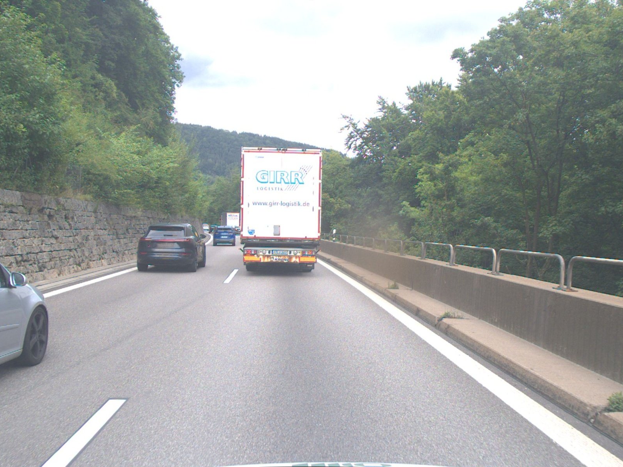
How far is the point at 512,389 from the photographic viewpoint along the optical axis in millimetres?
6184

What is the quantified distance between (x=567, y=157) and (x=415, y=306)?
1048 centimetres

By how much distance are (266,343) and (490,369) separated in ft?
9.98

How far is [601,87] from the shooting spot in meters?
15.7

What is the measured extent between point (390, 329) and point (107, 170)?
54.9 feet

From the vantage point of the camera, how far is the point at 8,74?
15.8 m

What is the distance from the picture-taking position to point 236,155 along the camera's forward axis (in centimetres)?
1894

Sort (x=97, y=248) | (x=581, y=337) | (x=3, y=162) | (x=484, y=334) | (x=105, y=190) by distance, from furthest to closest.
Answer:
(x=105, y=190)
(x=97, y=248)
(x=3, y=162)
(x=484, y=334)
(x=581, y=337)

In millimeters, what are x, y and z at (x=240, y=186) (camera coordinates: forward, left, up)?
(18965, 2149, 1354)

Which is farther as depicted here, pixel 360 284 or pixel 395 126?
pixel 395 126

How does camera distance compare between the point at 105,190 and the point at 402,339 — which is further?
the point at 105,190

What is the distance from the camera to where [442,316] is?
33.7 feet

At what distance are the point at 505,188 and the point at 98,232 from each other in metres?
17.4

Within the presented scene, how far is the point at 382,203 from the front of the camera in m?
58.8

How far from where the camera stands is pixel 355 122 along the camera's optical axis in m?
61.6

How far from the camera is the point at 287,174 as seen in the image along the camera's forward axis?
19284 mm

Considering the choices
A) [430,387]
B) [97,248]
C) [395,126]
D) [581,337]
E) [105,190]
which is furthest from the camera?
[395,126]

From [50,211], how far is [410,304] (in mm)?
10901

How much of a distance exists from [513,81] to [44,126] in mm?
13450

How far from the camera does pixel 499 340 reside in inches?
320

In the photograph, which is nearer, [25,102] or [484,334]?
[484,334]

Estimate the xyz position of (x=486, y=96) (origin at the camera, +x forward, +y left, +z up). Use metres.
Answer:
(20.01, -5.58, 4.15)

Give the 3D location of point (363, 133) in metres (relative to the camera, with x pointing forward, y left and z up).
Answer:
(62.08, -5.12, 9.43)
